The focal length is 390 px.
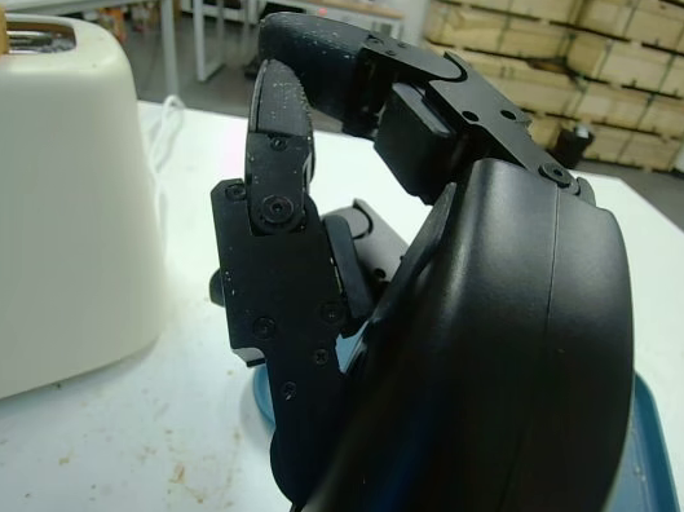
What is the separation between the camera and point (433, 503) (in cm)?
5.2

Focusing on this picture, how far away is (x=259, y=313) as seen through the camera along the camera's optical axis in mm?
74

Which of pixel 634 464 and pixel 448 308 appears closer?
pixel 448 308

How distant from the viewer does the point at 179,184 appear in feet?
1.327

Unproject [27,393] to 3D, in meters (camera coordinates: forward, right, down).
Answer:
(0.208, -0.164, 0.072)

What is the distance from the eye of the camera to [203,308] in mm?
275

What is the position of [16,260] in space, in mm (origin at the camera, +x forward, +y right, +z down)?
(168, -137, 2)

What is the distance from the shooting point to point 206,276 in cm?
30.2

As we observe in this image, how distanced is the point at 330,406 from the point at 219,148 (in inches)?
18.52

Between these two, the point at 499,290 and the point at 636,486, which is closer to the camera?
the point at 499,290

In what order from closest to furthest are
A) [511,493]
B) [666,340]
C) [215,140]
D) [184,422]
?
[511,493] < [184,422] < [666,340] < [215,140]

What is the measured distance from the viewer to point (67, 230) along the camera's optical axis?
0.569ft

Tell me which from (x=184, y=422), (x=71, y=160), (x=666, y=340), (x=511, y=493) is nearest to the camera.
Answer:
(x=511, y=493)

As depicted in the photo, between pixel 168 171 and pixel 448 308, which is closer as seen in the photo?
pixel 448 308

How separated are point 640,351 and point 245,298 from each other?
0.374 m

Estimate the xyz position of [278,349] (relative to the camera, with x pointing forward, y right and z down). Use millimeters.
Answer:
(72, -12, 17)

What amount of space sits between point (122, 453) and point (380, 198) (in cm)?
33.9

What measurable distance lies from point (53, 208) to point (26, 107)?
4.1 centimetres

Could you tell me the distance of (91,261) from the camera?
0.614 feet

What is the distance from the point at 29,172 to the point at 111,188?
0.030 metres

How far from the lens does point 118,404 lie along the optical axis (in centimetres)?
21.3

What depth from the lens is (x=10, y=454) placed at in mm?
185
